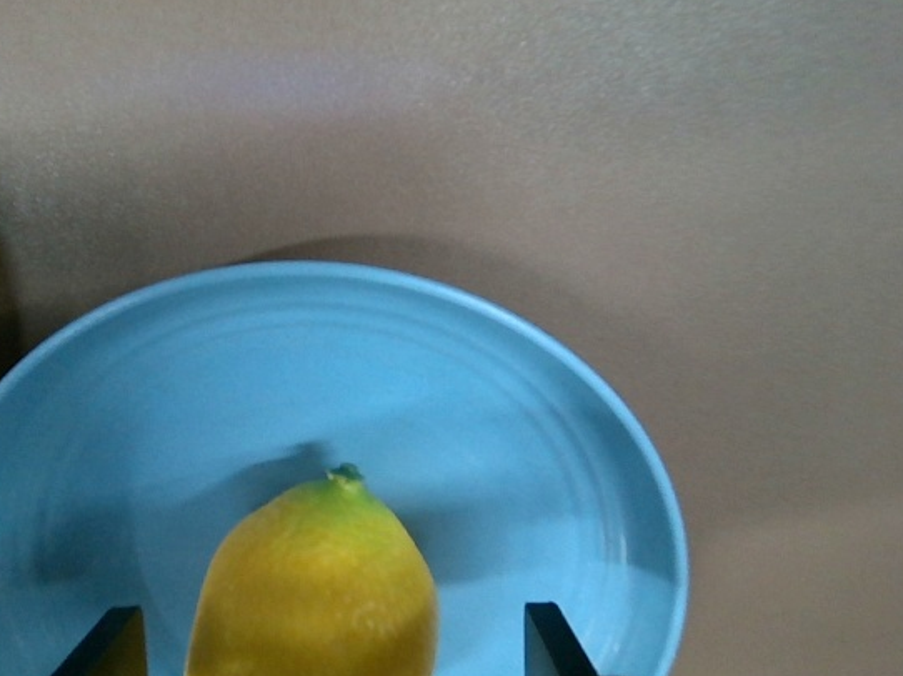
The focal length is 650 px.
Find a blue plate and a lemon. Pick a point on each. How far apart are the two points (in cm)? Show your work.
Blue plate: pixel (475, 408), depth ~ 16.4 cm
Lemon: pixel (312, 626), depth ~ 13.7 cm
Offset across the image ~ 5.9 cm
Depth offset = 16.4 - 13.7 = 2.7 cm
Straight-line distance = sqrt(offset across the image**2 + depth offset**2) = sqrt(5.9**2 + 2.7**2) = 6.5 cm
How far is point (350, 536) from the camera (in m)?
0.15
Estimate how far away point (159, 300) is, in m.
0.15
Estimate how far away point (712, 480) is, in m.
0.18
